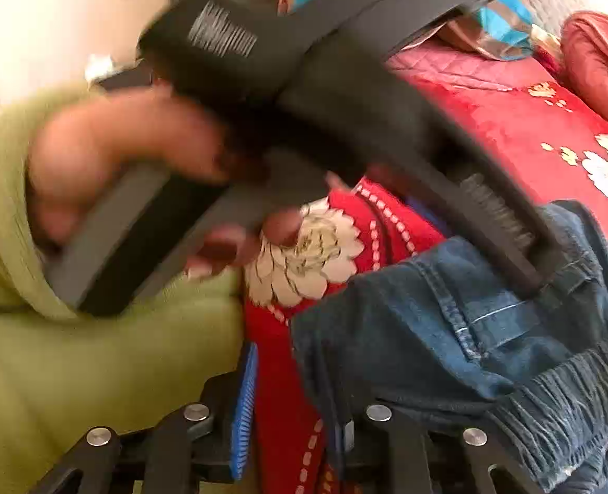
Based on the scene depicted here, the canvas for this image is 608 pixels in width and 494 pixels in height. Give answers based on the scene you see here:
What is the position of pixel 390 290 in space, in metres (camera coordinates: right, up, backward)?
(0.035, -0.017, -0.125)

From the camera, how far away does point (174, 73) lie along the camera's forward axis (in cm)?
6.2

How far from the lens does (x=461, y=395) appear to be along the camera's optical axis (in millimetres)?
90

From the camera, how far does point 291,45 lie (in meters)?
0.061

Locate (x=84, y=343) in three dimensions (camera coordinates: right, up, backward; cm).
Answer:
(-12.1, -5.1, -14.2)

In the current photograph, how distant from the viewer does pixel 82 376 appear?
0.425 ft

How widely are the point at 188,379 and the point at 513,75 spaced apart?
2.405ft

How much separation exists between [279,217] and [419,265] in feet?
0.214

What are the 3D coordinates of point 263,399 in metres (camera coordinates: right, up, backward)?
(-0.020, -0.077, -0.150)

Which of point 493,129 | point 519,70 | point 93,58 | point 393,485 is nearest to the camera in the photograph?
point 393,485

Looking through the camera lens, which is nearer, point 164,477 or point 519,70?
point 164,477

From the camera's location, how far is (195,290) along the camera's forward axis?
0.190 m

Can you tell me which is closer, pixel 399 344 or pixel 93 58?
pixel 399 344

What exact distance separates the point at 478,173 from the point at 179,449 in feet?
0.309

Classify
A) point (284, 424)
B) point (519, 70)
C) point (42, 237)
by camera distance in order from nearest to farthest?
1. point (42, 237)
2. point (284, 424)
3. point (519, 70)

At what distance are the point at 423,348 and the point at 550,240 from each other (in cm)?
5.8

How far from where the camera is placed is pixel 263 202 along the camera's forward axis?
104mm

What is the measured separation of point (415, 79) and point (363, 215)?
34.0 cm

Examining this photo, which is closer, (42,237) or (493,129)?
(42,237)

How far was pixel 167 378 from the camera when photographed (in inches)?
5.77

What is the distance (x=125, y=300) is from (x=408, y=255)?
15.5cm

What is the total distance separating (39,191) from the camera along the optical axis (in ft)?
0.259

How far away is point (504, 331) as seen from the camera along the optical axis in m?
0.102
